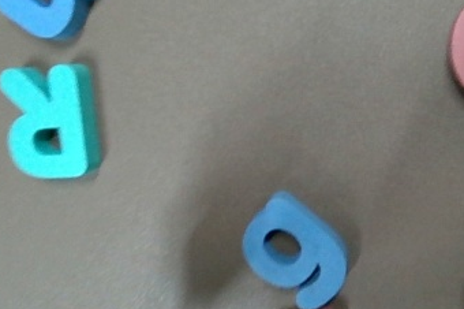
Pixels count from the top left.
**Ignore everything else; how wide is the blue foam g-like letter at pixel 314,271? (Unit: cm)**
approx. 3.3 centimetres

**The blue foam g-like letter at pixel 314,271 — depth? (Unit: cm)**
approx. 15.9 centimetres

